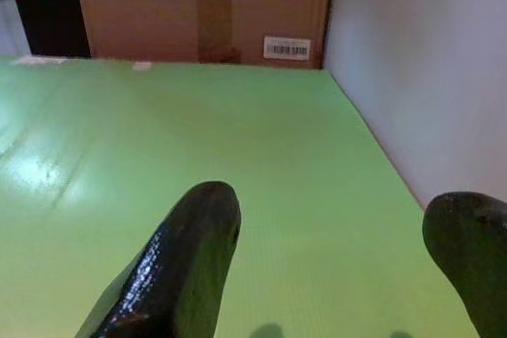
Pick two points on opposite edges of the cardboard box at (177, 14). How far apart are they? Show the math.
Actual size ~ 33.1 cm
Endpoints: (83, 14), (326, 14)
Size in pixels = 326 - 83 = 243 px
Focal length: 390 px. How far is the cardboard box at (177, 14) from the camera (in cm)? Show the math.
Distance = focal length * actual size / size in pixels = 390 * 33.1 / 243 = 53.1 cm
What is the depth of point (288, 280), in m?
0.225
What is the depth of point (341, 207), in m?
0.295
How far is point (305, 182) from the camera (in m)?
0.319
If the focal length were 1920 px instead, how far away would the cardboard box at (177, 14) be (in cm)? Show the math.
Distance = focal length * actual size / size in pixels = 1920 * 33.1 / 243 = 261.5 cm
